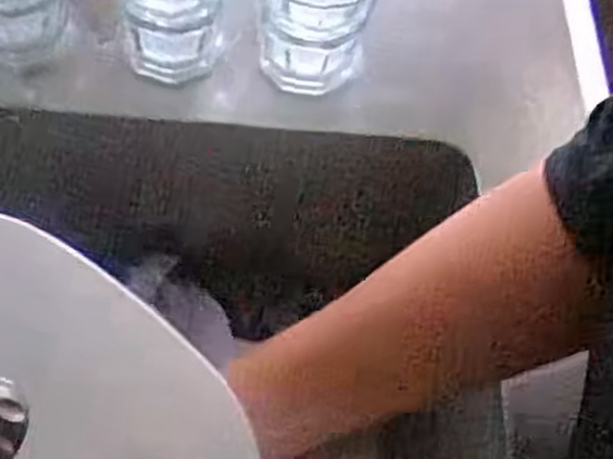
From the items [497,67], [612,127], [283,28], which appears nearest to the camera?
[612,127]

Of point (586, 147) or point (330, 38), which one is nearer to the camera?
point (586, 147)

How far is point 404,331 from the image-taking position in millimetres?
444

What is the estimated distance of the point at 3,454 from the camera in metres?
0.331

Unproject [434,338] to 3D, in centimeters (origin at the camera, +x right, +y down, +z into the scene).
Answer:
(6.9, 5.9, 44.4)

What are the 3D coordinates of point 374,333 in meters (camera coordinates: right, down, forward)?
(0.037, 0.056, 0.443)

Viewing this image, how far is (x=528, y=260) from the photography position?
431 mm

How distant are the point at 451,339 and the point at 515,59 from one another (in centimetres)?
74.1

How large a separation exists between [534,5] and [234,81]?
1.847ft

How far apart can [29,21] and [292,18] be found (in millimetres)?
182

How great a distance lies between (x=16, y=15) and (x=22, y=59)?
0.036 meters

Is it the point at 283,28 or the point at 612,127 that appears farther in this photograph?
the point at 283,28

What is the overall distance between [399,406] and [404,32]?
2.345 ft

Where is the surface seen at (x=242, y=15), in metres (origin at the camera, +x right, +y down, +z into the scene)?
(-0.046, -0.156, 0.598)

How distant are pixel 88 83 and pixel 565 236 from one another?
0.361 meters

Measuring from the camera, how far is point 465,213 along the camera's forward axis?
44.2 cm

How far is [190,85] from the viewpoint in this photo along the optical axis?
0.622m

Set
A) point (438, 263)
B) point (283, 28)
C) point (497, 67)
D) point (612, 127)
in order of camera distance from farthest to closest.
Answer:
point (497, 67), point (283, 28), point (438, 263), point (612, 127)

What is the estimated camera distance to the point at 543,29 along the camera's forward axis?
1.074 meters

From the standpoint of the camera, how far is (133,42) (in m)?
0.568

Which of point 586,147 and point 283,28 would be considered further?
point 283,28

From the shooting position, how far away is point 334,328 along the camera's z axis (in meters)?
0.443

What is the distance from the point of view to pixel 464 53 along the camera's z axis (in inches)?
43.40
